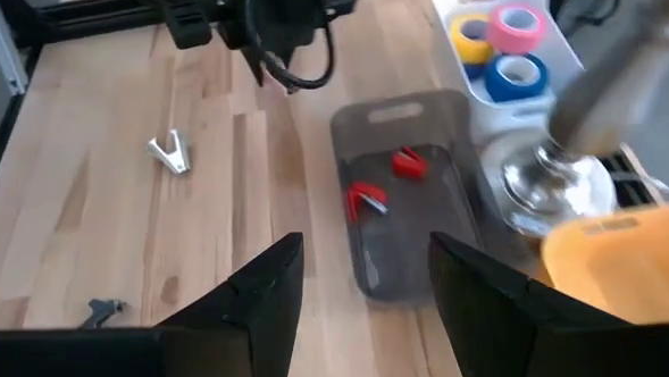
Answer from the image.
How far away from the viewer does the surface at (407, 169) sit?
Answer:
roughly 40.1 centimeters
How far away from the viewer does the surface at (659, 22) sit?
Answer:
roughly 19.9 centimeters
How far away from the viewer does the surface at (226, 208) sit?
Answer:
roughly 42.1 centimeters
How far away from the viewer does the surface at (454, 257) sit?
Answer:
roughly 8.6 centimeters
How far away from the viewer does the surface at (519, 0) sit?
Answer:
roughly 45.0 centimeters
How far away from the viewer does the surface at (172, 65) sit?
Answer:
roughly 54.3 centimeters
